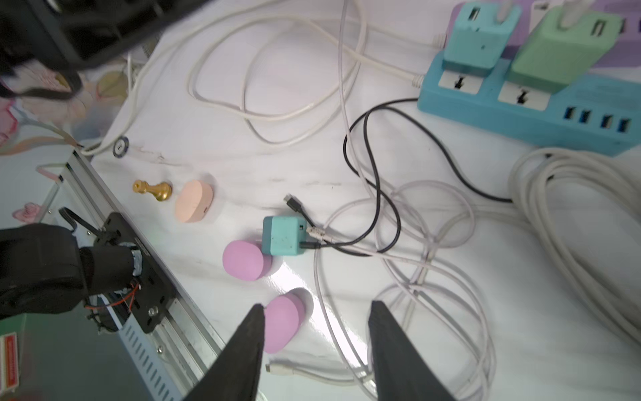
Which edge should a side-to-side scan start from, left or right, if the small black plug located at (293, 203) is meant to come after the little brass chess pawn located at (154, 189)?
left
Would tapping the little brass chess pawn located at (154, 189) from the left move it closer to the middle of the image?
yes
